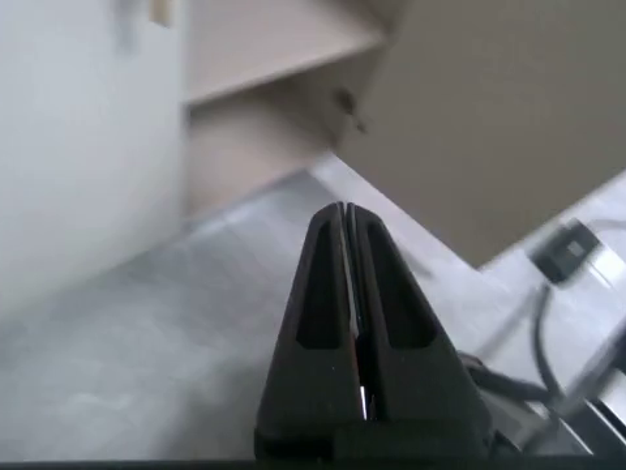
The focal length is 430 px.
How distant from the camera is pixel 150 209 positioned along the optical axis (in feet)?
2.04

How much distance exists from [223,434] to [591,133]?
73.9 centimetres

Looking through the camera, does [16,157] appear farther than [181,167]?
No

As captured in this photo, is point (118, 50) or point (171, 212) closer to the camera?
point (118, 50)

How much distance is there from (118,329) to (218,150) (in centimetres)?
37.9

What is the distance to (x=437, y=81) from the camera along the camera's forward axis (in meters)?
0.68

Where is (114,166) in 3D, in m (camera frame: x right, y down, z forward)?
(-0.230, -0.079, 0.491)

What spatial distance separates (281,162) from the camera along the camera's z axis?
0.87 meters

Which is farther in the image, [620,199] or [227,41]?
[620,199]

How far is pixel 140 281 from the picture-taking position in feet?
2.64

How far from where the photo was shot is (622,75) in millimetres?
520

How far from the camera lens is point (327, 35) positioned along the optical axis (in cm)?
65.4

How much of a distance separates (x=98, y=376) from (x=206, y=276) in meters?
0.26

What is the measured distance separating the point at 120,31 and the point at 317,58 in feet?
1.09

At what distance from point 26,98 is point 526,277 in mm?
1066

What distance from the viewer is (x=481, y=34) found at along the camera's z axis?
59.8cm

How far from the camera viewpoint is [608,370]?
43.7cm

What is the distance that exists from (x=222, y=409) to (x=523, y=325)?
0.70 meters

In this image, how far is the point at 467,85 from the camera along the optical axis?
0.65 m

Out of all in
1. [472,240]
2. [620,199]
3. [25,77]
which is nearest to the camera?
[25,77]

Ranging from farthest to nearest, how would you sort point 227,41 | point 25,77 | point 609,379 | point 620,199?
point 620,199 > point 227,41 > point 609,379 > point 25,77

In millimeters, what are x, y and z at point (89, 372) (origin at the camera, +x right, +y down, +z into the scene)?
(-378, 233, 710)

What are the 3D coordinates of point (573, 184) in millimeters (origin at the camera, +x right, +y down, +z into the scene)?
(397, -77, 641)
